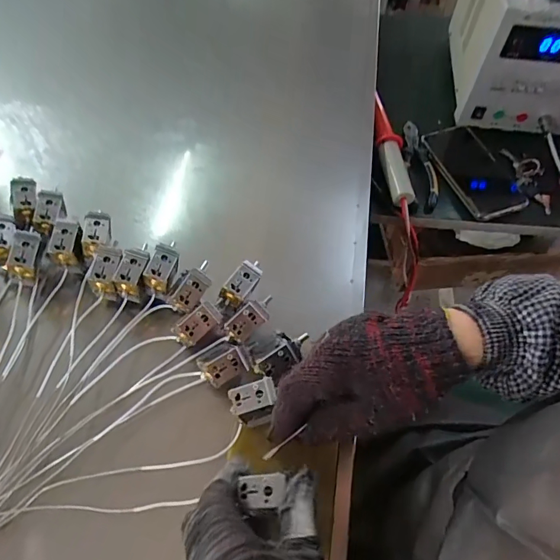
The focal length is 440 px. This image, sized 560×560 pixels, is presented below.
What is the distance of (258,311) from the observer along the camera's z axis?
15.84 inches

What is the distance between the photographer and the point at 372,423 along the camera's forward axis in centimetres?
30.5

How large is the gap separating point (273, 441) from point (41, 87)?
0.618m

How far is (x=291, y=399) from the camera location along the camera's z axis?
32.8 centimetres

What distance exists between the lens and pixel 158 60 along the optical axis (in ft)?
2.035

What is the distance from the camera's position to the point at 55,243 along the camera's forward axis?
44.0cm

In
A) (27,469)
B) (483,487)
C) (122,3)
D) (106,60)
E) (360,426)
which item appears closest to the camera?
(483,487)

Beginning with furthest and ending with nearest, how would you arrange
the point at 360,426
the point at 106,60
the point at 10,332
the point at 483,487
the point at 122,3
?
the point at 106,60
the point at 122,3
the point at 10,332
the point at 360,426
the point at 483,487

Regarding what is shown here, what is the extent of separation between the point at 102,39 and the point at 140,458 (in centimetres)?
54.7

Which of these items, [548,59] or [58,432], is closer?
[58,432]

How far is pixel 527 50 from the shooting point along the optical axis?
0.576 m

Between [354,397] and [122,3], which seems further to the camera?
[122,3]

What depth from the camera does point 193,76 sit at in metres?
0.629

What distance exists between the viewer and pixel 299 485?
31.5 cm

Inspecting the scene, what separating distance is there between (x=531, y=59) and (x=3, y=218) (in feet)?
2.182

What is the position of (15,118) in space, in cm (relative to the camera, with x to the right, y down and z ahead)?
(-36.1, -22.0, 60.5)

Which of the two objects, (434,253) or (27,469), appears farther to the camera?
(434,253)

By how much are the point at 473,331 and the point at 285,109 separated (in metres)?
0.546

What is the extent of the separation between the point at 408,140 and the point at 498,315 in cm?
42.4

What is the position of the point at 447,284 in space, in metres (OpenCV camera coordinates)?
(0.274, 0.007, 0.724)

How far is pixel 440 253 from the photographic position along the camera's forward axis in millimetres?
698

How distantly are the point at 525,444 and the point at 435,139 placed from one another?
51.7cm

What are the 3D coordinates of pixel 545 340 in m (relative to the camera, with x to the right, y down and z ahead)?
(0.172, 0.039, 0.287)
